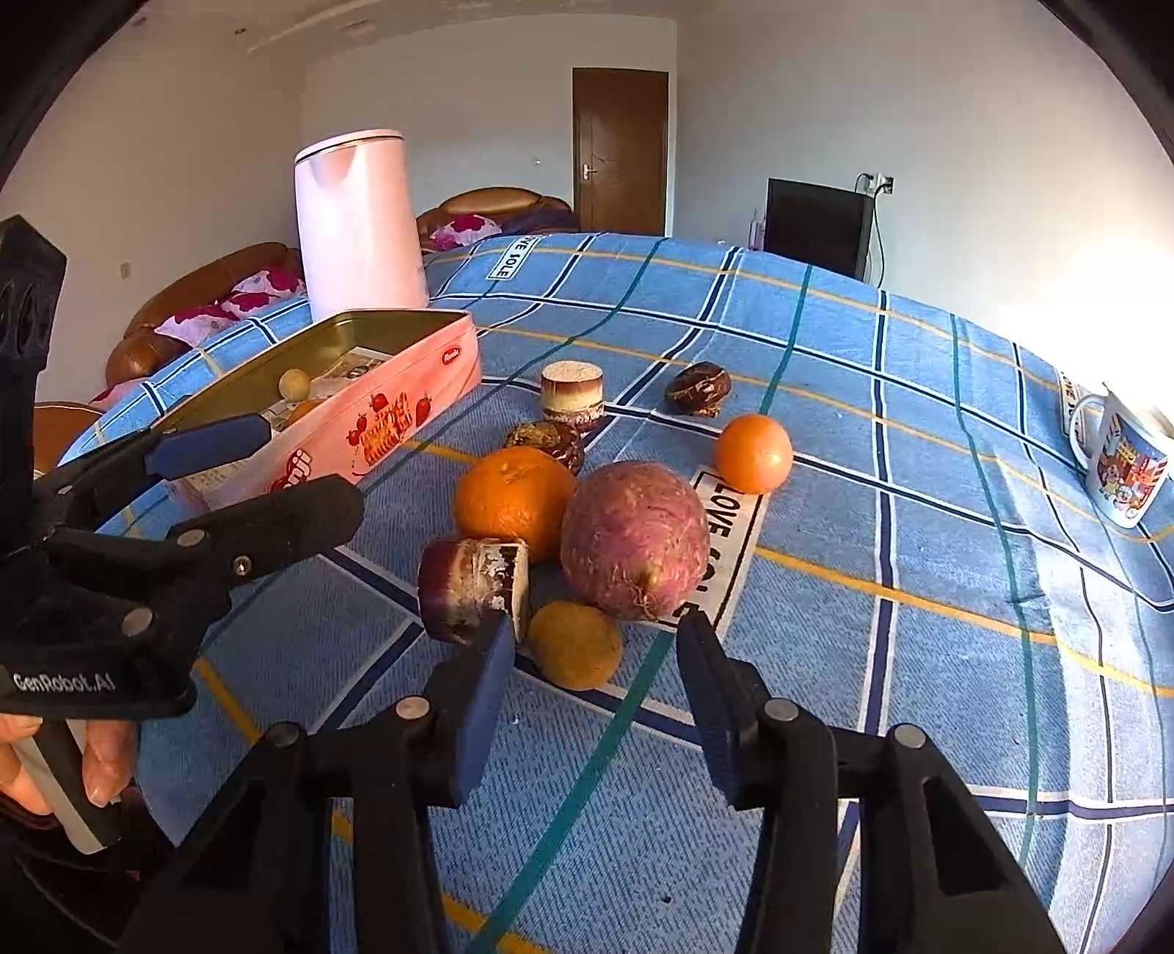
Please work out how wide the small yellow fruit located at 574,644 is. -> Just about 2.8 centimetres.
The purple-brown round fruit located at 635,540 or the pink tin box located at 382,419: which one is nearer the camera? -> The nearer one is the purple-brown round fruit.
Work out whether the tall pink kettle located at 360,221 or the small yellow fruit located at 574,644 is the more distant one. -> The tall pink kettle is deeper.
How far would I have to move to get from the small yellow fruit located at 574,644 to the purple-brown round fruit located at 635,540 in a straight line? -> They're about 3.3 centimetres apart.
